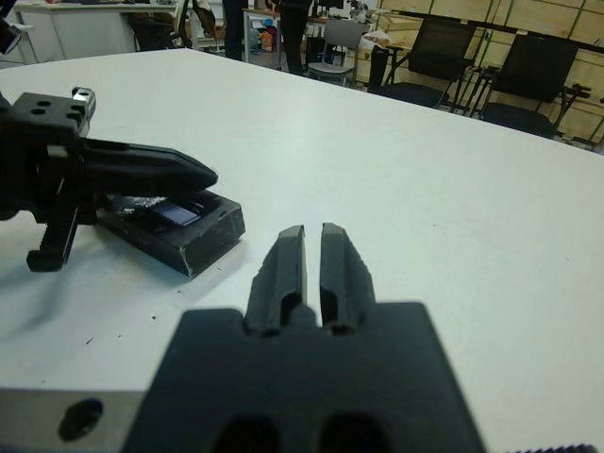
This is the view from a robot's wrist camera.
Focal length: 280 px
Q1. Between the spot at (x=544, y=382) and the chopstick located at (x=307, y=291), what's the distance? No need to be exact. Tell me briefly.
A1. No chopstick in view, so I can't say.

Q2. Locate any box and estimate the distance from the camera (inches).
A2. (x=206, y=237), 7 inches

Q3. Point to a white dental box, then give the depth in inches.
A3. No white dental box in view, so I can't say.

